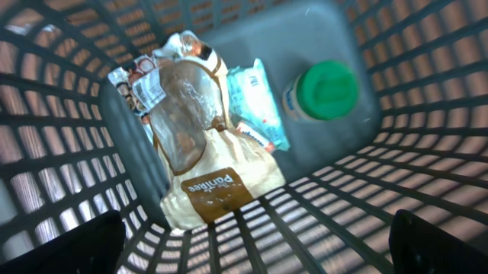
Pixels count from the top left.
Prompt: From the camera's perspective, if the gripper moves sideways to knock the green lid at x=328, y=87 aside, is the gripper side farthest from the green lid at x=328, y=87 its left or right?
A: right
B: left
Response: B

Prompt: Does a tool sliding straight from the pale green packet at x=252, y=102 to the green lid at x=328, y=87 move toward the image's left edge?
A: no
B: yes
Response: A

